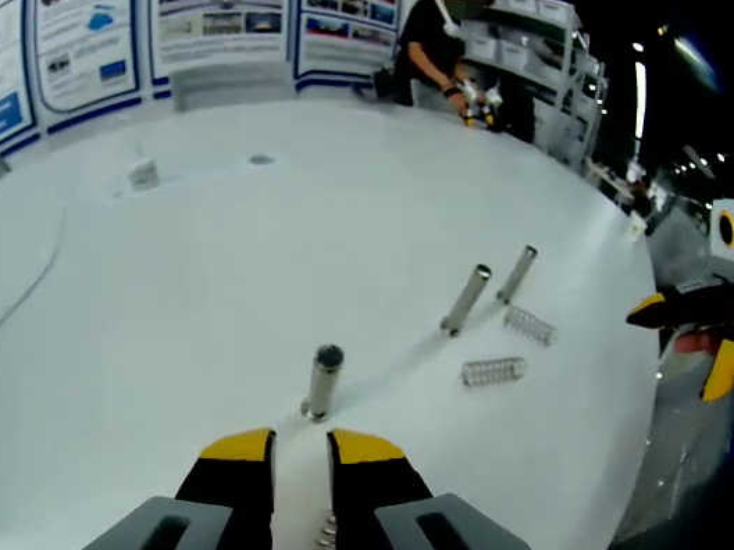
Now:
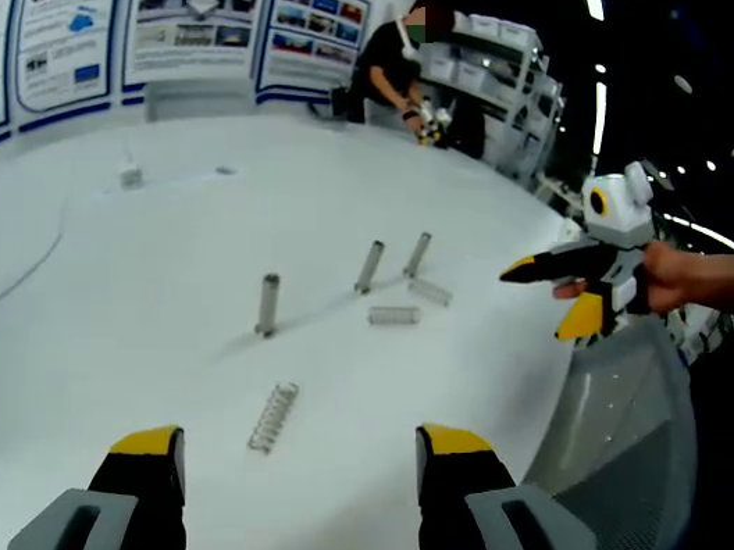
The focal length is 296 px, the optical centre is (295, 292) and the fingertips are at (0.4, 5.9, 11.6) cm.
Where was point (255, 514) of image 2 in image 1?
out of view
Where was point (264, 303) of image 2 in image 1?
[313, 387]
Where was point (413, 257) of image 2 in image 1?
[511, 278]
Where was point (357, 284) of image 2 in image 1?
[445, 321]
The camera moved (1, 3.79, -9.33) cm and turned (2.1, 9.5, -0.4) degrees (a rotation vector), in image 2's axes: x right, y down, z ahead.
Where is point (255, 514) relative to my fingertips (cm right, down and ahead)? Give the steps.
In image 1: out of view, so can't triangulate
Depth ≈ 13.6 cm
Right of the camera ≈ -2.4 cm
Down from the camera ≈ 13.0 cm
From the fingertips = (right, down, depth) − fingertips = (-2.4, 13.0, 13.6) − (0.4, 5.9, 11.6) = (-2.8, 7.1, 2.0) cm
Between the fingers? no
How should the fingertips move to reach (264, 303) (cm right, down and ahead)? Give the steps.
In image 1: (313, 387)
Lens distortion: small
Without the rotation = (313, 387) rotated by (-2.1, -9.5, 0.4) degrees = (263, 399)
Parallax in y = 399 − 303 = 96 px
Pixels from centre = 399 − 292 = 107 px
Depth = (focal length × move down − pixels from centre × move ahead) / parallax = (296 × 3.79 − 107 × (-9.33)) / 96 = (1121.84 − (-998.31)) / 96 = 2120.15 / 96 = 22.1 cm
Right of the camera = (x − centre x) × depth / focal length = (264 − 295) × 22.1 / 296 = -2.3 cm
Down from the camera = (y − centre y) × depth / focal length = (303 − 292) × 22.1 / 296 = 0.8 cm
From the fingertips = (right, down, depth) − fingertips = (-2.3, 0.8, 22.1) − (0.4, 5.9, 11.6) = (-2.7, -5.1, 10.5) cm
Between the fingers? no
